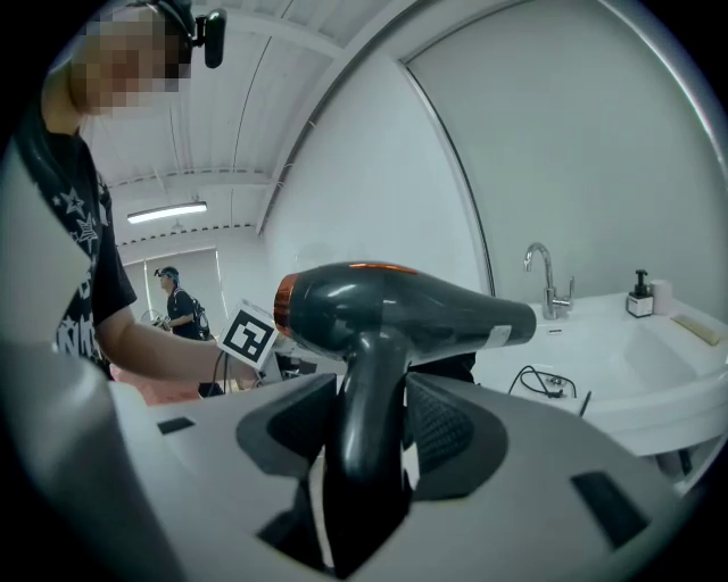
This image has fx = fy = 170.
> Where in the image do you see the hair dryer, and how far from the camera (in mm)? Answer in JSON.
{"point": [408, 314], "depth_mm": 102}
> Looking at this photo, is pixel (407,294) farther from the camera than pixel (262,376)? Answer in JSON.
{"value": false}
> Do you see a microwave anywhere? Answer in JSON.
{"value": false}
